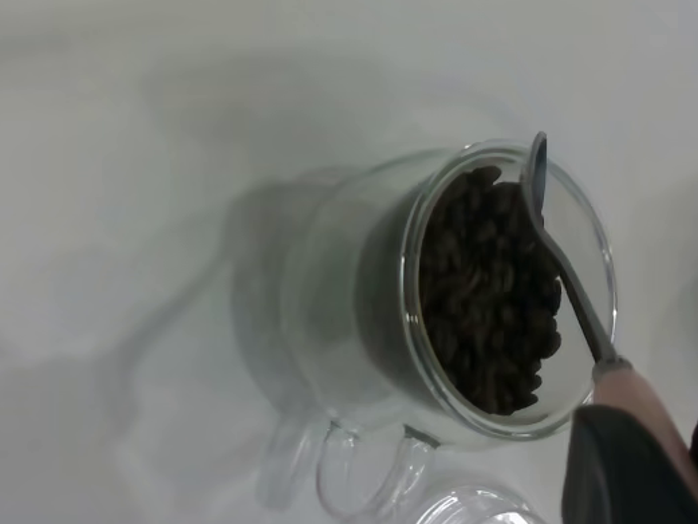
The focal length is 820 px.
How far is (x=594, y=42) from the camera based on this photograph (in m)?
0.406

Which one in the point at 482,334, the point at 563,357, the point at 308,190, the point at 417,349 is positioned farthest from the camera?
the point at 308,190

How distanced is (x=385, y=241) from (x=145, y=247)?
0.266 ft

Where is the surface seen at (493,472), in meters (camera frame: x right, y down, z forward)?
(0.059, 0.086, 0.336)

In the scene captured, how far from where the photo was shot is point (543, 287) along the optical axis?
261mm

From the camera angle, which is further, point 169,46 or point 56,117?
point 169,46

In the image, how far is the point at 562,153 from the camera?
1.257 ft

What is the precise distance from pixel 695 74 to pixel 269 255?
0.943ft

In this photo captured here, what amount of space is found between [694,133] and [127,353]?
1.082 feet

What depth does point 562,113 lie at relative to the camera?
38.6 cm

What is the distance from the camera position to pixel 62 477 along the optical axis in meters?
0.241

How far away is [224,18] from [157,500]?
16.5 cm

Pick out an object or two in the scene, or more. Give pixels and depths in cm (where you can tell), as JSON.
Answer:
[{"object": "coffee beans", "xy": [489, 298], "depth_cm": 24.9}, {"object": "pink spoon", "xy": [572, 300]}]

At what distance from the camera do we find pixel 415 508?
312mm

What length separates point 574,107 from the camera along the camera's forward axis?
1.284 ft

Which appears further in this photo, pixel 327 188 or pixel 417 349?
pixel 327 188

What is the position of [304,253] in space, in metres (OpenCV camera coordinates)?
(-0.016, -0.003, 0.296)

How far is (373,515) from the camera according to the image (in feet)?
0.987
